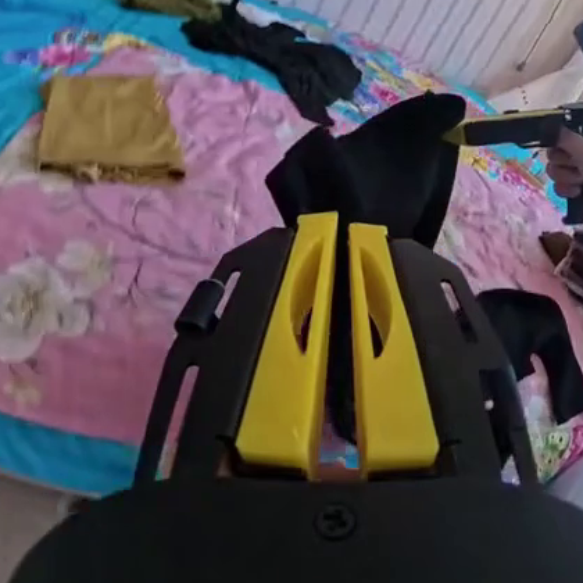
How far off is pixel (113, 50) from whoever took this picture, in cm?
About 92.1 cm.
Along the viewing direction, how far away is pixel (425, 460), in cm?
Approximately 6.4 cm.
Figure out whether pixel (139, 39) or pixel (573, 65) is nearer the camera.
Pixel (139, 39) is nearer the lens.
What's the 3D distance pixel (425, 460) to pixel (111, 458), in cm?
About 48.0 cm apart.
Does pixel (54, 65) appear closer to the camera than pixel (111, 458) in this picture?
No
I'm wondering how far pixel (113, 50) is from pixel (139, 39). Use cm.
I get 12.8 cm.
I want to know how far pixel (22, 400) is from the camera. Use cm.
The depth is 40.5 cm.
